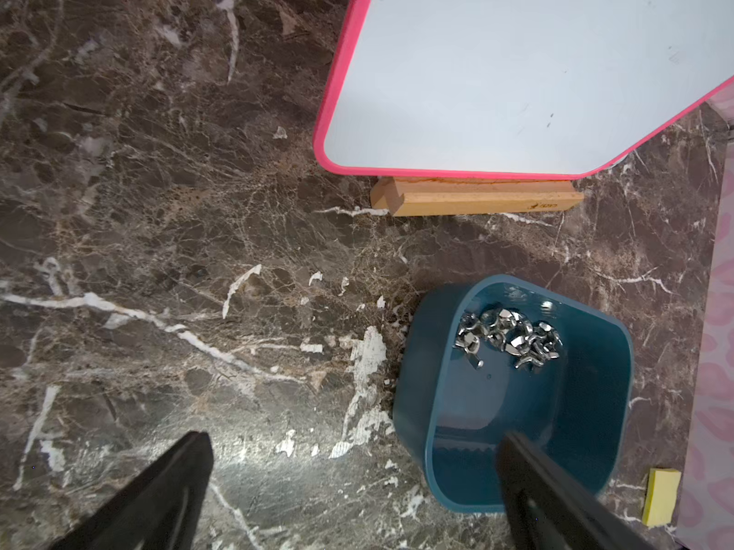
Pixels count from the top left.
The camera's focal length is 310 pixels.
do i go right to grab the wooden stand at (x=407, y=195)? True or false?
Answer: True
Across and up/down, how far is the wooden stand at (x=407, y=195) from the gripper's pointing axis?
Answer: 35 mm right; 41 mm up
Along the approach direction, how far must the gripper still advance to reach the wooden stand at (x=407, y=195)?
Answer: About 135 mm
